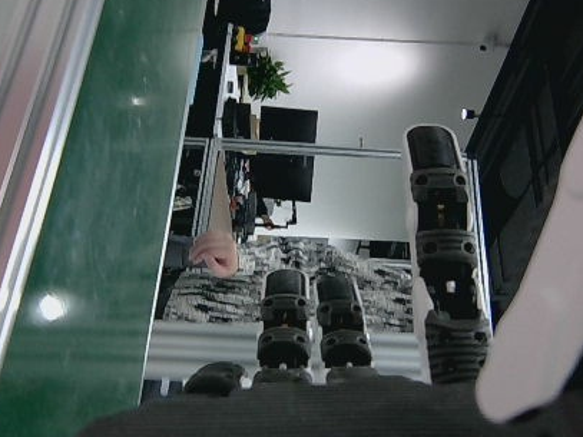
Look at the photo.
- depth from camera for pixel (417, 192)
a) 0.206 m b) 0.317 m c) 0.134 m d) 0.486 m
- a
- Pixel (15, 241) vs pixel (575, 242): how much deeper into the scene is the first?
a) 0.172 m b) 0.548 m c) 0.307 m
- a
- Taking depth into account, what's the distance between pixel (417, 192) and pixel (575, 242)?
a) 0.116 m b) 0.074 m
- a
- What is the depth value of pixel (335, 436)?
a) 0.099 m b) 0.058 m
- a
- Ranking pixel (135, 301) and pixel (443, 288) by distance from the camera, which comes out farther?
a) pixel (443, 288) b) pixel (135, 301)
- b
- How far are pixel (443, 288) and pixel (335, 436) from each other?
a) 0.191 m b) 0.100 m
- b
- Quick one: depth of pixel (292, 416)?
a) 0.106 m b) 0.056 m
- a
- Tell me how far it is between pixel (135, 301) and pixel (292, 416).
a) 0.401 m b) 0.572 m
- a
